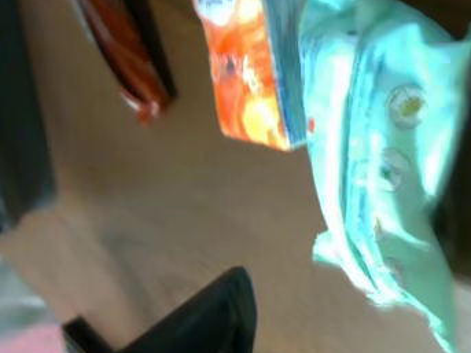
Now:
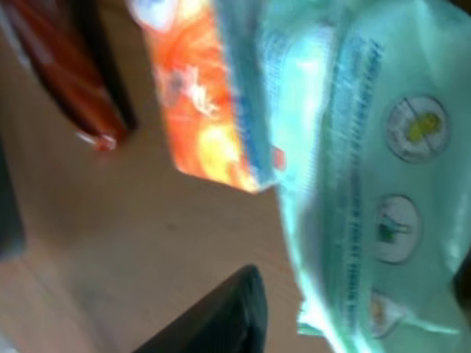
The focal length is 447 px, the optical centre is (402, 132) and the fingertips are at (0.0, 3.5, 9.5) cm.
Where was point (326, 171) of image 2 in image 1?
[347, 133]
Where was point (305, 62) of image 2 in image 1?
[336, 60]
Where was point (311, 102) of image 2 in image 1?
[338, 87]
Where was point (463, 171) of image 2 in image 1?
[438, 136]
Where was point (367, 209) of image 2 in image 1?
[373, 157]
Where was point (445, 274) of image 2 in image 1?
[423, 203]
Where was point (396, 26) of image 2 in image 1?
[398, 39]
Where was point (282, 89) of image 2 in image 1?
[315, 76]
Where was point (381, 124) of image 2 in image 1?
[385, 103]
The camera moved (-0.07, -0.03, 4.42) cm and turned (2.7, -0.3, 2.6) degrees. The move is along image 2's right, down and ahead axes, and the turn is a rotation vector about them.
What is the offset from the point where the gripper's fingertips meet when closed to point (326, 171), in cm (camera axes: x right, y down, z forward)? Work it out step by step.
Match in image 1: (347, 133)
Lens distortion: small
Corrected for the turn = (347, 133) rotated by (-2.7, 0.3, -2.6) degrees = (350, 157)
Parallax in x = 350 - 326 = 24 px
Pixels from centre = 350 - 402 = -52 px
Depth = (focal length * move right - pixels from centre * move ahead) / parallax = (447 * (-0.07) - (-52) * 4.42) / 24 = (-31.29 - (-229.84)) / 24 = 198.55 / 24 = 8.3 cm
Right of the camera = (x - centre x) * depth / focal length = (326 - 402) * 8.3 / 447 = -1.4 cm
Down from the camera = (y - centre y) * depth / focal length = (171 - 132) * 8.3 / 447 = 0.7 cm
Offset = (right, down, depth) - fingertips = (-1.4, 0.7, 8.3) - (0.0, 3.5, 9.5) = (-1.4, -2.8, -1.2) cm
Would the fingertips close on that exact spot? no
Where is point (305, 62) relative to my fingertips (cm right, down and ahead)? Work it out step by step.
Match in image 1: (336, 60)
Lens distortion: small
Corrected for the turn = (336, 60) rotated by (-2.7, 0.3, -2.6) degrees = (336, 84)
Parallax in x = 336 - 305 = 31 px
Pixels from centre = 336 - 402 = -66 px
Depth = (focal length * move right - pixels from centre * move ahead) / parallax = (447 * (-0.07) - (-66) * 4.42) / 31 = (-31.29 - (-291.72)) / 31 = 260.43 / 31 = 8.4 cm
Right of the camera = (x - centre x) * depth / focal length = (305 - 402) * 8.4 / 447 = -1.8 cm
Down from the camera = (y - centre y) * depth / focal length = (62 - 132) * 8.4 / 447 = -1.3 cm
Offset = (right, down, depth) - fingertips = (-1.8, -1.3, 8.4) - (0.0, 3.5, 9.5) = (-1.8, -4.8, -1.1) cm
Would the fingertips close on that exact spot? no
